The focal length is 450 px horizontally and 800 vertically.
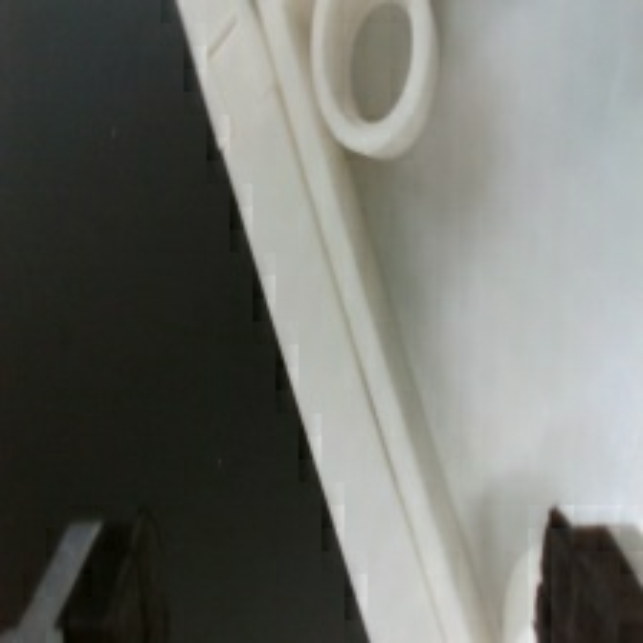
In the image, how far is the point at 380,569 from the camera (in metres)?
0.133

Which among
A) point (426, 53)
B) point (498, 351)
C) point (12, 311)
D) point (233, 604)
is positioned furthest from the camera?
point (12, 311)

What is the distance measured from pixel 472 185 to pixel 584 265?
0.114ft

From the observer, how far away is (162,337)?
18.8 centimetres

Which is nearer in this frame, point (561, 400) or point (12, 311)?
point (561, 400)

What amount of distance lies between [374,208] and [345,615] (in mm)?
86

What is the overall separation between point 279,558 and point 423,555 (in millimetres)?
69

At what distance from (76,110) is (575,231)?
19.2cm

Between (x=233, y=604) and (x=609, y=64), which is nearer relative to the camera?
(x=609, y=64)

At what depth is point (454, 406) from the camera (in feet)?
0.491

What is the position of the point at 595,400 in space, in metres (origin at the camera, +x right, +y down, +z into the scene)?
(0.081, 0.014, 0.136)

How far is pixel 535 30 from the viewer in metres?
0.134

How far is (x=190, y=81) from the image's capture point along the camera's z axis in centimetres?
17.4

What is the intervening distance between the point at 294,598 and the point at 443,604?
0.226 ft

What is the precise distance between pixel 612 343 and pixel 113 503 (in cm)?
19.7

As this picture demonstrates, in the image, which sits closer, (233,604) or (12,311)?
(233,604)

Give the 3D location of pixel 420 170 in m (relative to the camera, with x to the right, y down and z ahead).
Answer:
(0.031, -0.027, 0.147)

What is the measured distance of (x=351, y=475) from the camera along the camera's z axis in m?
0.134

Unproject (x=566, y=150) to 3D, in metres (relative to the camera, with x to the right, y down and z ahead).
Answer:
(0.071, -0.027, 0.134)

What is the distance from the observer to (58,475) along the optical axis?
0.212 m

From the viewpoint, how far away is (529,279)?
5.50 inches

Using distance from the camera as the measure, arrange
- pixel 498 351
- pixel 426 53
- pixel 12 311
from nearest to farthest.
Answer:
pixel 426 53 → pixel 498 351 → pixel 12 311

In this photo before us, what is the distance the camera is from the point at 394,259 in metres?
0.152
